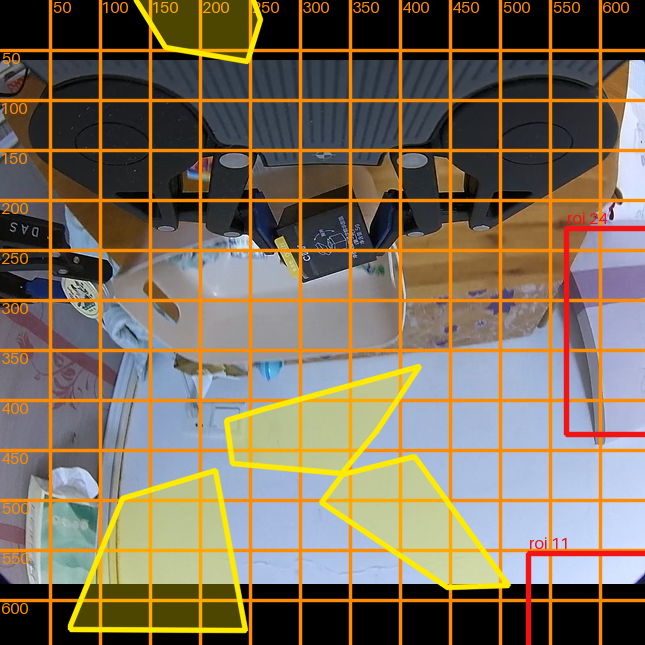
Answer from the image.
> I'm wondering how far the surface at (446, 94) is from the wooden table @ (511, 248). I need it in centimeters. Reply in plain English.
The distance separating the wooden table @ (511, 248) and the surface at (446, 94) is roughly 41.3 centimeters.
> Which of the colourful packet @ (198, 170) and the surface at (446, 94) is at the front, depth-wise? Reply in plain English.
Between the colourful packet @ (198, 170) and the surface at (446, 94), the one that comes first in depth is the surface at (446, 94).
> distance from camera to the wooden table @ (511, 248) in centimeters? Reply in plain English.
From the lens, the wooden table @ (511, 248) is about 36.3 centimeters away.
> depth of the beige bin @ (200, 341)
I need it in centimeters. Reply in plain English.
In this image, the depth of the beige bin @ (200, 341) is roughly 41.4 centimeters.
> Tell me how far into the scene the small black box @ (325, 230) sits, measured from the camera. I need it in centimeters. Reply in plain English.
The range from the camera to the small black box @ (325, 230) is 12.5 centimeters.
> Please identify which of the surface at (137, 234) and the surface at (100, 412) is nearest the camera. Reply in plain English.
For the surface at (137, 234) versus the surface at (100, 412), closer to the camera is the surface at (137, 234).
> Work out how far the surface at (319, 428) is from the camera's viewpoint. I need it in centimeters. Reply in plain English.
Relative to the camera, the surface at (319, 428) sits at a depth of 60.0 centimeters.
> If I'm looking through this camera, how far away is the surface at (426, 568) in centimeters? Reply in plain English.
The surface at (426, 568) has a depth from the camera of 39.2 centimeters.
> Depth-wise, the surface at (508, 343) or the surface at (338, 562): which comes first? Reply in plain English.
In the depth comparison of the surface at (508, 343) and the surface at (338, 562), the closer one is the surface at (338, 562).
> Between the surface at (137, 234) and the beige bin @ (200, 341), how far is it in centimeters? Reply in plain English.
The estimated distance from the surface at (137, 234) to the beige bin @ (200, 341) is 18.3 centimeters.
